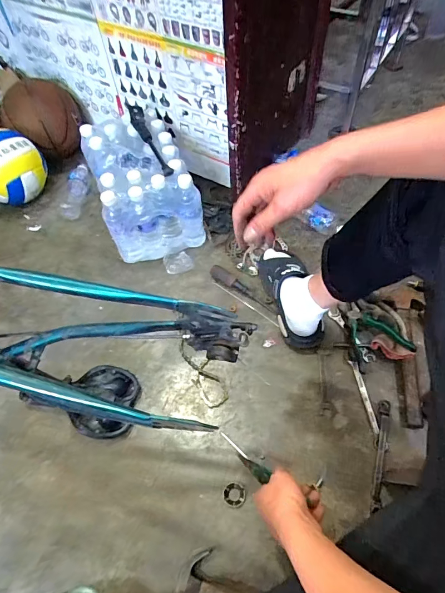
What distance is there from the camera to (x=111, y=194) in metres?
0.830

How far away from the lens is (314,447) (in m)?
0.720

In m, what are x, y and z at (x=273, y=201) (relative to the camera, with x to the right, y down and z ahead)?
(0.059, -0.110, 0.420)

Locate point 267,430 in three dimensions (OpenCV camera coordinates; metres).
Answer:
(0.093, 0.274, 0.742)

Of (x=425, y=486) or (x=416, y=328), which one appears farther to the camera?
(x=416, y=328)

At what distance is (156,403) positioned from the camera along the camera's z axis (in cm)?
79.8

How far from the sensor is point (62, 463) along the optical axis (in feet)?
2.425

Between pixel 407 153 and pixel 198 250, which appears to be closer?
pixel 407 153

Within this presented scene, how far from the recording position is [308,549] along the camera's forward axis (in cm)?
37.8

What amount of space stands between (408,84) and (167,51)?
3.793 feet

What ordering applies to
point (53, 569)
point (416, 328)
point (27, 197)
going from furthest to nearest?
point (27, 197), point (416, 328), point (53, 569)

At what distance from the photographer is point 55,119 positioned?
1113 millimetres

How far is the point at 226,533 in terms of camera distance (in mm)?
651

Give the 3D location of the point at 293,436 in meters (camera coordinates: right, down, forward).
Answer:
(0.143, 0.283, 0.733)

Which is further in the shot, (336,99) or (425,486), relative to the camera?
(336,99)

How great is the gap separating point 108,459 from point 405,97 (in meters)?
1.722

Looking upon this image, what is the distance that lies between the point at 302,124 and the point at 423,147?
1.036m

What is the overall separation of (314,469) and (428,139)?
59.6cm

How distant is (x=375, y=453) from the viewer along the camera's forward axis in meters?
0.707

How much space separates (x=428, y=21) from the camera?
1595 mm

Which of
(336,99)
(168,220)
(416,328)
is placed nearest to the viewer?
(416,328)

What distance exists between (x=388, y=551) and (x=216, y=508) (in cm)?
37.3

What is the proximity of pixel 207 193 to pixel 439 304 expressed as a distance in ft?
2.677
